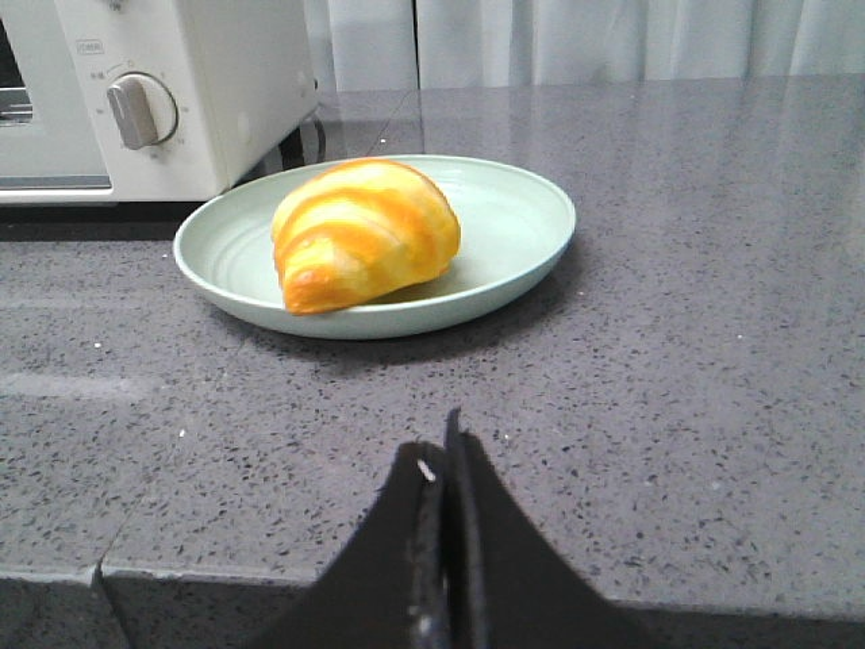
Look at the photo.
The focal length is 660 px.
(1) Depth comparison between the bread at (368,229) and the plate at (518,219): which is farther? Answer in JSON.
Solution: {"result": "plate"}
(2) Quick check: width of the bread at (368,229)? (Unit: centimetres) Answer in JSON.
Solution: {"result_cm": 7.6}
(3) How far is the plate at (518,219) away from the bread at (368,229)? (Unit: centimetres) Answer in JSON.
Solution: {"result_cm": 12.9}
